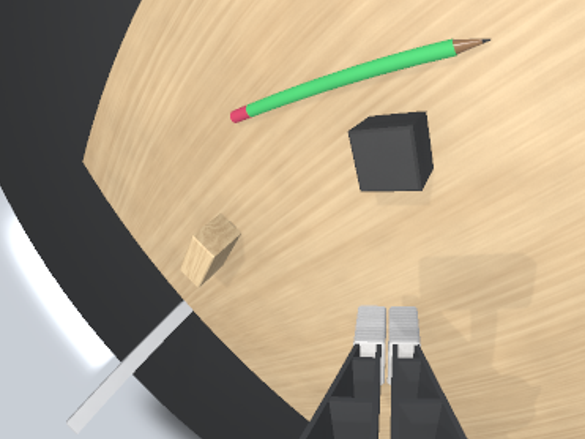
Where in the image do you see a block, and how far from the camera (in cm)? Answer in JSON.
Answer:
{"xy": [391, 152], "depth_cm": 14.2}

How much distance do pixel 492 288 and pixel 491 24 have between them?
14.0 cm

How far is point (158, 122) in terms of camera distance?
257 millimetres

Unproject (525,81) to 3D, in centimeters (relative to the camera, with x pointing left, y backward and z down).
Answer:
(-9.6, -12.1, -5.9)

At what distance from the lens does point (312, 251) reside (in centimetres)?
23.6

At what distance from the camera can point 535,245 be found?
15.3 cm

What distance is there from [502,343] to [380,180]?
0.142 m

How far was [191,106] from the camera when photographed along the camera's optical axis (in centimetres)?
23.0

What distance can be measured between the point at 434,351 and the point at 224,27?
0.816 ft

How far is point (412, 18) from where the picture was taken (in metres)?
0.135

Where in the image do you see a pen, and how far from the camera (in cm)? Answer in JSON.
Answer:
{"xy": [358, 75], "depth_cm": 15.4}

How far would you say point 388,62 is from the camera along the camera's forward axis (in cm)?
14.4

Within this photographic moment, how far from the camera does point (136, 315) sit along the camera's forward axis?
2450 mm

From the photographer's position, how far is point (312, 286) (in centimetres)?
25.3

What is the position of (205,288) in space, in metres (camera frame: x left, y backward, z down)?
(0.084, -0.335, 0.064)
